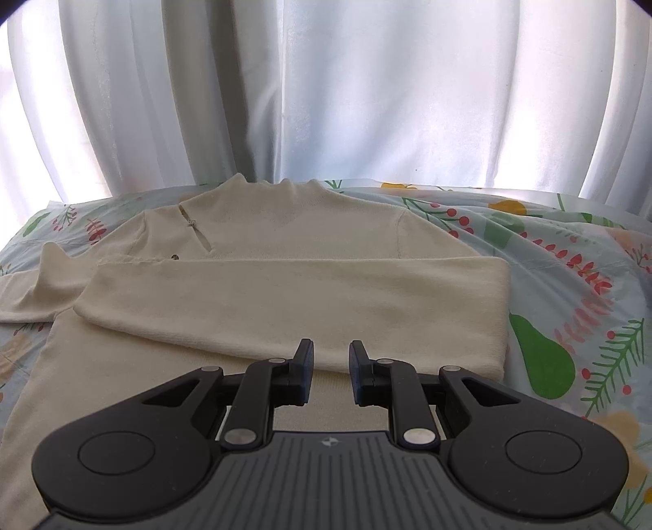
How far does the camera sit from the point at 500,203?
1.245ft

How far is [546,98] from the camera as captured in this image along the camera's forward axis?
293 mm

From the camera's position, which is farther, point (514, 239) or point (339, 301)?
point (514, 239)

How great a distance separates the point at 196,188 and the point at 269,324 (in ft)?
0.999

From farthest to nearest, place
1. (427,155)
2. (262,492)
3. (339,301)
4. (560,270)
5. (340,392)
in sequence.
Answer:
1. (427,155)
2. (560,270)
3. (339,301)
4. (340,392)
5. (262,492)

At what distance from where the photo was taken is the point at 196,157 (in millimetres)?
407

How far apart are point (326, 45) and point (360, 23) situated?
5.3cm

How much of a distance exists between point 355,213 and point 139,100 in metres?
0.380

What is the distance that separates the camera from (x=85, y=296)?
0.247 meters

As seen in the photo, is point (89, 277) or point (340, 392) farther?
point (89, 277)

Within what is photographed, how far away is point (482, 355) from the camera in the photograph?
18.6cm

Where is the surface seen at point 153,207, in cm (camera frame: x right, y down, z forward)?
(-25.7, -10.0, 38.0)

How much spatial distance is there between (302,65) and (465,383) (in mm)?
393

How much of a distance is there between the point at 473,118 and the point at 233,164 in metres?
0.365

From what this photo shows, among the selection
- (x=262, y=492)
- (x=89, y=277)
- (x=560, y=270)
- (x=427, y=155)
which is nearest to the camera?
(x=262, y=492)

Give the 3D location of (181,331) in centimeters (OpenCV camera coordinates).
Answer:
(-11.9, 4.3, 22.0)

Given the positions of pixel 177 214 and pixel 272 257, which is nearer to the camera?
pixel 272 257

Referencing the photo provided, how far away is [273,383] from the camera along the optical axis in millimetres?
86

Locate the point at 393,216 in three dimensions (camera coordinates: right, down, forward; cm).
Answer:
(6.7, -6.5, 31.9)

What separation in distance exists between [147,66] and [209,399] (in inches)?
18.61

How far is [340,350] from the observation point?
206mm

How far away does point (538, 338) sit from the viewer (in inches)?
8.20

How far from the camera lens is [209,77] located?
32.6cm
